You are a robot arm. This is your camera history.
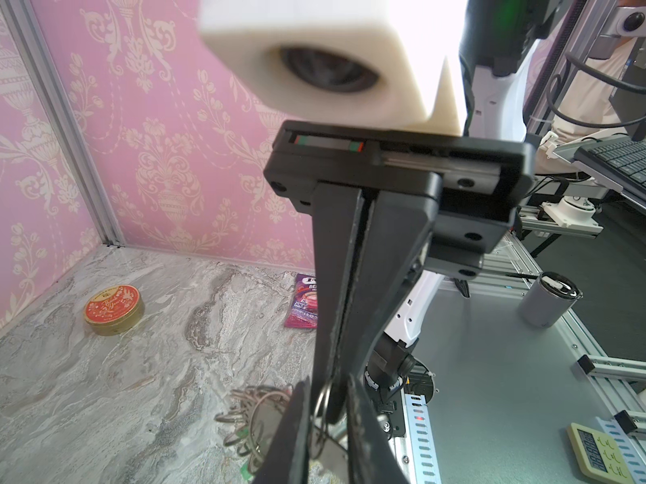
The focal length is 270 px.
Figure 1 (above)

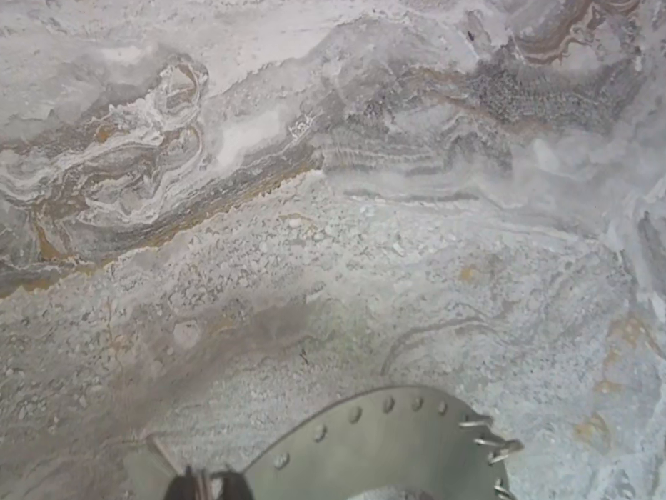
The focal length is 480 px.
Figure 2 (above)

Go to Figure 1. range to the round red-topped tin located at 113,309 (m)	0.573
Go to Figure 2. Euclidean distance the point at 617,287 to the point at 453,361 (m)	0.082
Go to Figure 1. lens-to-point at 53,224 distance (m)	0.657
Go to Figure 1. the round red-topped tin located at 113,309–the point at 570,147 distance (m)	0.949
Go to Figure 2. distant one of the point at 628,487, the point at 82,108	point at 628,487
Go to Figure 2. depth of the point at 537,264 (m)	0.236
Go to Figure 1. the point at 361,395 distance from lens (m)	0.083
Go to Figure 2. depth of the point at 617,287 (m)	0.246
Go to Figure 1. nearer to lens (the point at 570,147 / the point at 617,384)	point at 570,147
